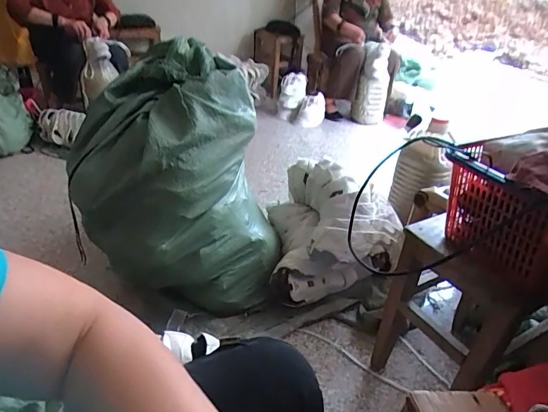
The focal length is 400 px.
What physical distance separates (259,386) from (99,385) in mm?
217

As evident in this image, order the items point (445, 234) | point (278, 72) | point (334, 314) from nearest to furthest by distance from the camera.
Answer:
1. point (445, 234)
2. point (334, 314)
3. point (278, 72)

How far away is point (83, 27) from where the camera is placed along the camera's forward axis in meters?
1.931

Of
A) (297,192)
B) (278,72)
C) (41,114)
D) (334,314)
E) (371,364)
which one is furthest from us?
(278,72)

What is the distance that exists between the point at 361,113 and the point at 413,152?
1.445 meters

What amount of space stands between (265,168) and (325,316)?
3.230 feet

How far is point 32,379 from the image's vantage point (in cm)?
28.4

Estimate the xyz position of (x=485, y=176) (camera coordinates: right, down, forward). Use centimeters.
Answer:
(30.9, -4.4, 58.8)

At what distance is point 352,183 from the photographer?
111.3 centimetres

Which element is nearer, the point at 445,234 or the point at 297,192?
the point at 445,234

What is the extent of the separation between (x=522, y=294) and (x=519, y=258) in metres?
0.056

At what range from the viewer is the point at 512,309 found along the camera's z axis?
1.963 feet

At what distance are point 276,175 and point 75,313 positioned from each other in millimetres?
1596

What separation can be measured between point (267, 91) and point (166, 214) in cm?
195.7

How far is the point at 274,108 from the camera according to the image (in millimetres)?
2632

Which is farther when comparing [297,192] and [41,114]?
[41,114]

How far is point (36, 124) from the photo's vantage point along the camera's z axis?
6.422 ft

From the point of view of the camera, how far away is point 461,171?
0.637 meters

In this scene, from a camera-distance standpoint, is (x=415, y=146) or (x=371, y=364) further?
(x=415, y=146)

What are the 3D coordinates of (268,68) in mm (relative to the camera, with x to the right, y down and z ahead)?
(-33, -889, 2612)

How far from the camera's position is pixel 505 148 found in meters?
0.632

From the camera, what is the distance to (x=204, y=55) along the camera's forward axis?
3.352ft

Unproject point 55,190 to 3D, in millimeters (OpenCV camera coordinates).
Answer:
(-874, -62, 1610)
